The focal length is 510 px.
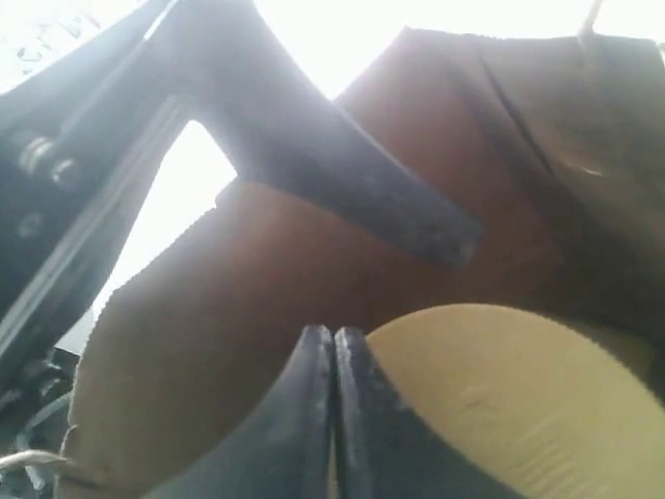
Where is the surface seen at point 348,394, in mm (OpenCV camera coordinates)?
(3, 28, 86)

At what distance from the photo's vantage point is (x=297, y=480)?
0.061 meters

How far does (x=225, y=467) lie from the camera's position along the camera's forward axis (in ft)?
0.212

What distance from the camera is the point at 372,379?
9.0 centimetres

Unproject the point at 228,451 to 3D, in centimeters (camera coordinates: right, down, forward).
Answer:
(-1.4, 3.0, 6.9)

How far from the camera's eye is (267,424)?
3.00 inches

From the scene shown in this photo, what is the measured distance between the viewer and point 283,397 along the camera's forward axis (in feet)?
0.276

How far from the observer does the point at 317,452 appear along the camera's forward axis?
0.069 meters

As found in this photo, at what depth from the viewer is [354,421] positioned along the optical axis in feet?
0.255

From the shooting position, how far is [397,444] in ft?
0.234

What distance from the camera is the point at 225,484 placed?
0.060 metres
